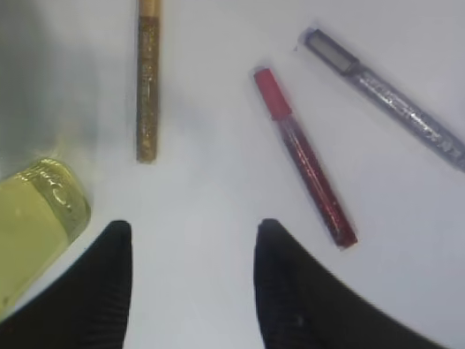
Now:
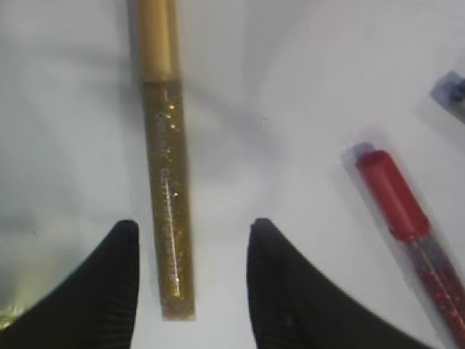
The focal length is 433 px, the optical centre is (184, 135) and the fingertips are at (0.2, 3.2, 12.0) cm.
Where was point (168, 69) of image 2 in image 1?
[152, 10]
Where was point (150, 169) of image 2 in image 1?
[138, 64]
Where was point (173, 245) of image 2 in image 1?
[146, 109]
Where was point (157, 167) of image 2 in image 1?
[141, 63]
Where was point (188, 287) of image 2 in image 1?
[153, 142]
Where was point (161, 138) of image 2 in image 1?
[144, 46]
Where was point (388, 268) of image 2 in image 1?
[272, 143]
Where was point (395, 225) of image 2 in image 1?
[271, 110]
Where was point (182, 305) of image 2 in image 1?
[148, 151]
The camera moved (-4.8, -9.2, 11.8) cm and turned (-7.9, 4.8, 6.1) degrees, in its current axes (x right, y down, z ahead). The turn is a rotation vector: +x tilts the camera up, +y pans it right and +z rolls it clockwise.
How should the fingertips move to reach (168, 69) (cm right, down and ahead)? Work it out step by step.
In image 1: (152, 10)
Lens distortion: small
With the camera's turn undone = (152, 10) rotated by (7.9, -4.8, -6.1) degrees = (95, -53)
Shift in y = -53 - 69 = -122 px
Pixels from centre = -53 - 135 = -188 px
Depth = (focal length * move down - pixels from centre * move ahead) / shift = (433 * (-9.2) - (-188) * 11.8) / (-122) = (-3983.6 - (-2218.4)) / (-122) = -1765.2 / (-122) = 14.5 cm
Right of the camera = (x - centre x) * depth / focal length = (168 - 184) * 14.5 / 433 = -0.5 cm
Down from the camera = (y - centre y) * depth / focal length = (69 - 135) * 14.5 / 433 = -2.2 cm
Offset = (right, down, depth) - fingertips = (-0.5, -2.2, 14.5) - (0.2, 3.2, 12.0) = (-0.7, -5.4, 2.5) cm
Would the fingertips close on that exact spot? no
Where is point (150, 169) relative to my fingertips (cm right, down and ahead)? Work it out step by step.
In image 1: (138, 64)
Lens distortion: small
With the camera's turn undone = (138, 64) rotated by (7.9, -4.8, -6.1) degrees = (88, 7)
Shift in y = 7 - 169 = -162 px
Pixels from centre = 7 - 135 = -128 px
Depth = (focal length * move down - pixels from centre * move ahead) / shift = (433 * (-9.2) - (-128) * 11.8) / (-162) = (-3983.6 - (-1510.4)) / (-162) = -2473.2 / (-162) = 15.3 cm
Right of the camera = (x - centre x) * depth / focal length = (150 - 184) * 15.3 / 433 = -1.2 cm
Down from the camera = (y - centre y) * depth / focal length = (169 - 135) * 15.3 / 433 = 1.2 cm
Offset = (right, down, depth) - fingertips = (-1.2, 1.2, 15.3) - (0.2, 3.2, 12.0) = (-1.4, -2.0, 3.3) cm
Would the fingertips close on that exact spot? no
